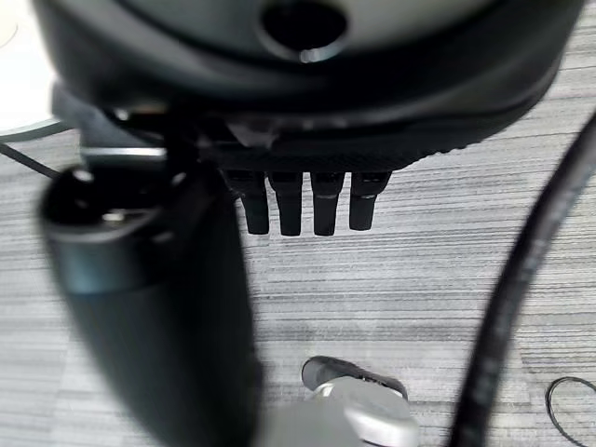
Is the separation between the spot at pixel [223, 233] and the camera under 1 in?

No.

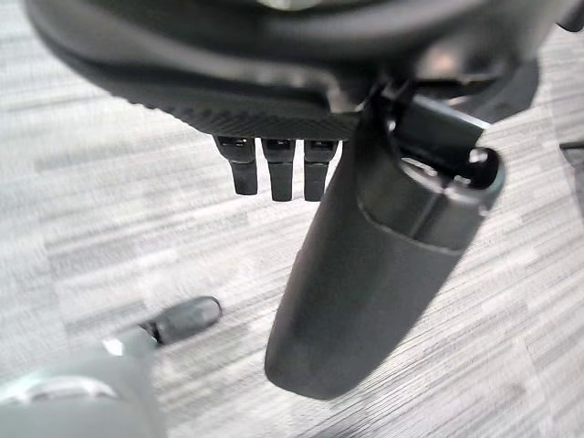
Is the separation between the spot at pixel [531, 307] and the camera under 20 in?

No.

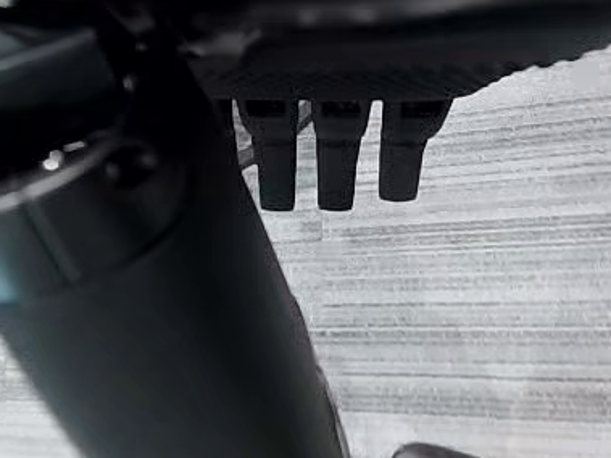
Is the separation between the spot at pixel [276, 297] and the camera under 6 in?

Yes.

